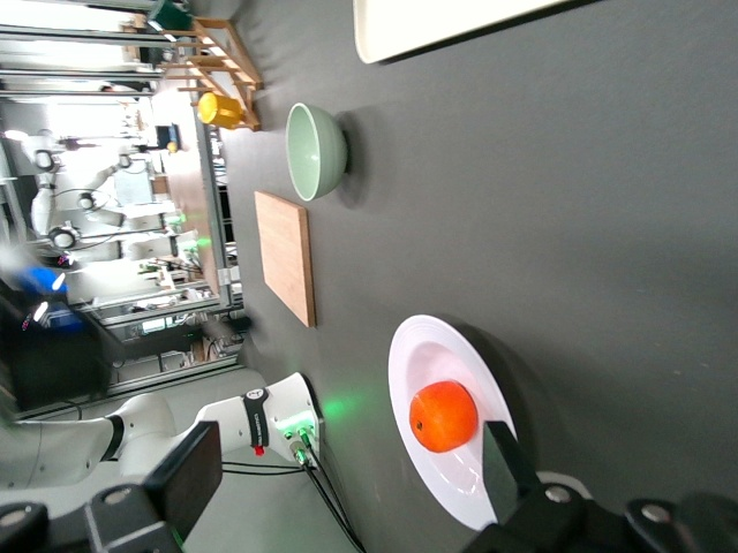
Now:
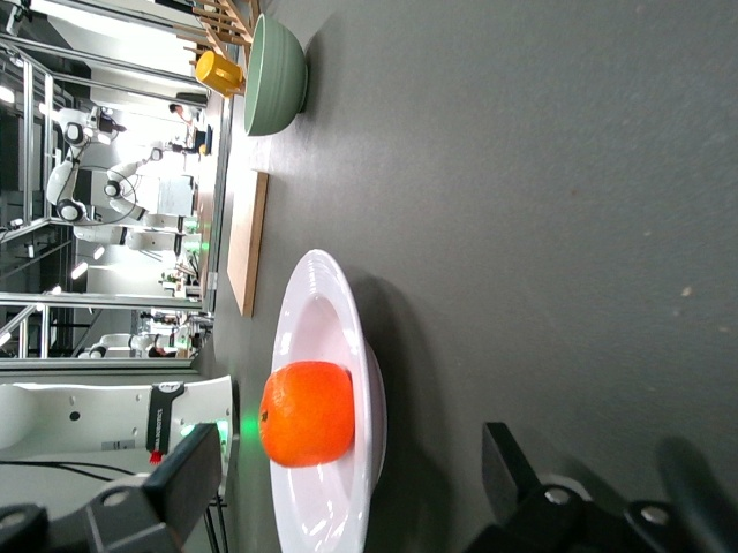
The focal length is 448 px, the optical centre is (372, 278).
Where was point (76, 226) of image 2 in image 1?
[73, 251]
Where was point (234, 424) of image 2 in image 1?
[316, 411]
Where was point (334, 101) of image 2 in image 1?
[392, 183]
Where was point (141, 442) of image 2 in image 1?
[247, 442]
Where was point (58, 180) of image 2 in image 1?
[43, 210]
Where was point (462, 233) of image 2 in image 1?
[543, 315]
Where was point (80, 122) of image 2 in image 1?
[47, 148]
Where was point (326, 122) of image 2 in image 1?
[385, 196]
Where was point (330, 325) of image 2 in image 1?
[438, 356]
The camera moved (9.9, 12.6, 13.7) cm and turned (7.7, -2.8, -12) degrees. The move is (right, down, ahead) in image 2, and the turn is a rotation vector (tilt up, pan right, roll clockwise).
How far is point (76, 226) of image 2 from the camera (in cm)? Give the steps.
In image 1: (73, 251)
Lens distortion: small
Without the rotation = (73, 251) rotated by (-7.7, 2.8, 12) degrees = (111, 254)
Parallax in x = 111 - 76 = 35 px
Pixels from centre = 111 - 372 = -261 px
Depth = (focal length × move right - pixels from centre × move ahead) / parallax = (448 × 9.9 - (-261) × 13.7) / 35 = (4435.2 - (-3575.7)) / 35 = 8010.9 / 35 = 228.9 cm
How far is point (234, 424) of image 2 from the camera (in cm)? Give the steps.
In image 1: (316, 411)
Lens distortion: small
Without the rotation = (316, 411) rotated by (-7.7, 2.8, 12) degrees = (302, 465)
Parallax in x = 302 - 234 = 68 px
Pixels from centre = 302 - 372 = -70 px
Depth = (focal length × move right - pixels from centre × move ahead) / parallax = (448 × 9.9 - (-70) × 13.7) / 68 = (4435.2 - (-959)) / 68 = 5394.2 / 68 = 79.3 cm
